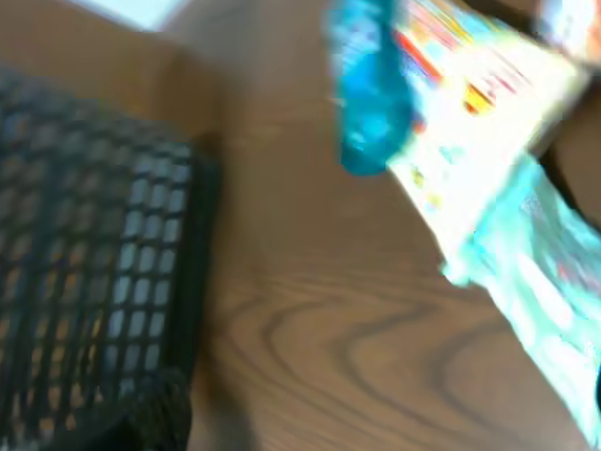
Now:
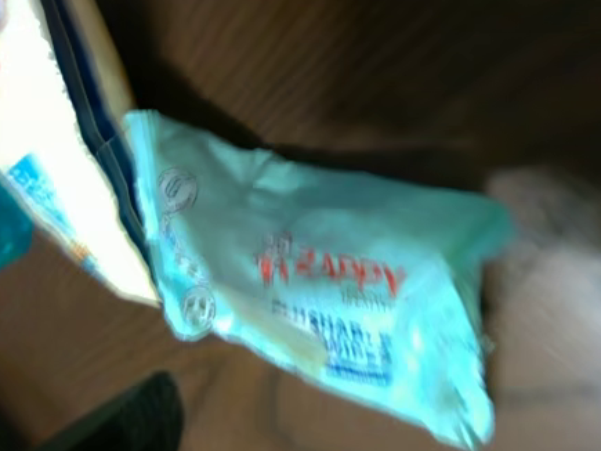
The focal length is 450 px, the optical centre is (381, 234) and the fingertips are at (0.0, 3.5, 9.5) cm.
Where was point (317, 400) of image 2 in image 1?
[510, 364]
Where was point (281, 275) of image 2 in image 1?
[566, 275]
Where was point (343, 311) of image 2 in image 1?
[595, 310]
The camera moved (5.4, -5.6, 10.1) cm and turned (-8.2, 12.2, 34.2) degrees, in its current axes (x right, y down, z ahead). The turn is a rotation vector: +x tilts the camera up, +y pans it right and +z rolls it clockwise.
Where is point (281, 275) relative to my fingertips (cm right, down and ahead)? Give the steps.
Match in image 1: (566, 275)
Lens distortion: small
Corrected for the turn = (566, 275) rotated by (8.2, -12.2, -34.2) degrees = (441, 135)
Shift in x = 441 - 281 = 160 px
Pixels from centre = 441 - 381 = 60 px
Depth = (focal length * move right - pixels from centre * move ahead) / shift = (450 * 5.4 - 60 * 10.1) / 160 = (2430 - 606) / 160 = 1824 / 160 = 11.4 cm
Right of the camera = (x - centre x) * depth / focal length = (281 - 381) * 11.4 / 450 = -2.5 cm
Down from the camera = (y - centre y) * depth / focal length = (275 - 234) * 11.4 / 450 = 1.0 cm
Offset = (right, down, depth) - fingertips = (-2.5, 1.0, 11.4) - (0.0, 3.5, 9.5) = (-2.5, -2.5, 1.9) cm
Would the fingertips close on that exact spot? no
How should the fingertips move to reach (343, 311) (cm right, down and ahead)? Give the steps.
Match in image 1: (595, 310)
Lens distortion: small
Corrected for the turn = (595, 310) rotated by (8.2, -12.2, -34.2) degrees = (479, 148)
Shift in y = 148 - 311 = -163 px
Pixels from centre = 148 - 234 = -86 px
Depth = (focal length * move down - pixels from centre * move ahead) / shift = (450 * (-5.6) - (-86) * 10.1) / (-163) = (-2520 - (-868.6)) / (-163) = -1651.4 / (-163) = 10.1 cm
Right of the camera = (x - centre x) * depth / focal length = (343 - 381) * 10.1 / 450 = -0.9 cm
Down from the camera = (y - centre y) * depth / focal length = (311 - 234) * 10.1 / 450 = 1.7 cm
Offset = (right, down, depth) - fingertips = (-0.9, 1.7, 10.1) - (0.0, 3.5, 9.5) = (-0.9, -1.8, 0.6) cm
Would the fingertips close on that exact spot? maybe
